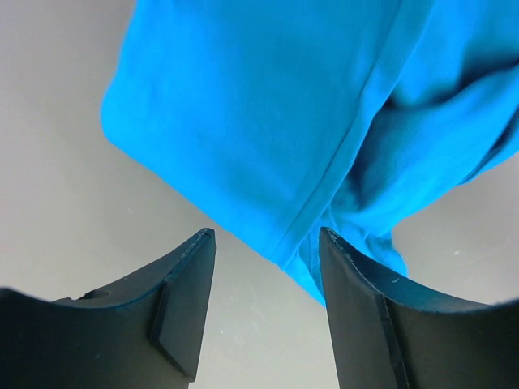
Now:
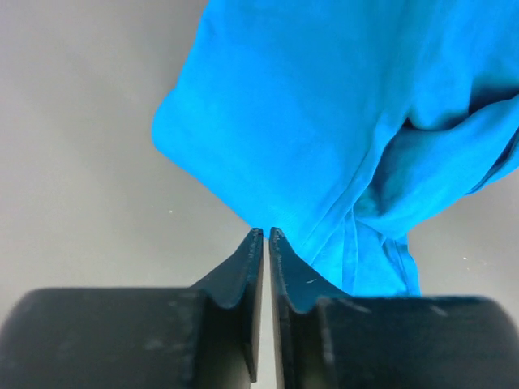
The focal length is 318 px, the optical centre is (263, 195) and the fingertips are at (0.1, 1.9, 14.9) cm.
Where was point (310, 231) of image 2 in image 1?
[283, 229]
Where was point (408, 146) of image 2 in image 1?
[390, 128]
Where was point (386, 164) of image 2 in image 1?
[365, 151]
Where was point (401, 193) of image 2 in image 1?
[385, 183]
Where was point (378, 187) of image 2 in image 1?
[357, 178]
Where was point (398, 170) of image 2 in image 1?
[379, 158]
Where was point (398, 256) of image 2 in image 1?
[382, 252]
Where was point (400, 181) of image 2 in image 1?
[382, 169]
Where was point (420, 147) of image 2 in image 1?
[405, 128]
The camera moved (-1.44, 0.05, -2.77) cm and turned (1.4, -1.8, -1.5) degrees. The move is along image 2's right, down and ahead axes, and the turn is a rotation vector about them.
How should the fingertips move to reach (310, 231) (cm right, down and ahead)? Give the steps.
In image 1: (283, 229)
Lens distortion: small
Without the rotation = (283, 229) rotated by (-1.4, 1.8, 1.5) degrees = (292, 238)
Disparity in x = 292 − 310 = -18 px
Pixels from centre = 292 − 263 = 29 px
Depth = (focal length × move right − pixels from centre × move ahead) / disparity = (318 × (-1.44) − 29 × (-2.77)) / (-18) = (-457.92 − (-80.33)) / (-18) = -377.59 / (-18) = 21.0 cm
Right of the camera = (x − centre x) × depth / focal length = (310 − 263) × 21.0 / 318 = 3.1 cm
Down from the camera = (y − centre y) × depth / focal length = (231 − 195) × 21.0 / 318 = 2.4 cm
From the fingertips = (right, down, depth) − fingertips = (3.1, 2.4, 21.0) − (0.1, 1.9, 14.9) = (3.0, 0.5, 6.1) cm
Would the fingertips close on that exact spot? no
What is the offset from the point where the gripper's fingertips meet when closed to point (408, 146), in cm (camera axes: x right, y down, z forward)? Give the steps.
In image 1: (390, 128)
Lens distortion: small
Without the rotation = (390, 128) rotated by (-1.4, 1.8, 1.5) degrees = (403, 139)
Disparity in y = 139 − 146 = -7 px, too small to triangulate
Estimated depth ≈ 17.2 cm
Right of the camera = (x − centre x) × depth / focal length = (408 − 263) × 17.2 / 318 = 7.8 cm
Down from the camera = (y − centre y) × depth / focal length = (146 − 195) × 17.2 / 318 = -2.7 cm
From the fingertips = (right, down, depth) − fingertips = (7.8, -2.7, 17.2) − (0.1, 1.9, 14.9) = (7.7, -4.6, 2.3) cm
Would the fingertips close on that exact spot? no
